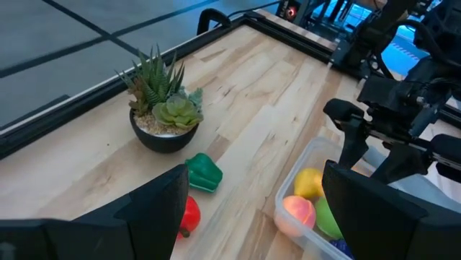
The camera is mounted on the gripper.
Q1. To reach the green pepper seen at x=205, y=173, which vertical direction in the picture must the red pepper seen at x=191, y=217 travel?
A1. up

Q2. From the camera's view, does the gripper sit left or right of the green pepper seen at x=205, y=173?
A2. right

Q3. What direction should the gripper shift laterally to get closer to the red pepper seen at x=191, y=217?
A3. left

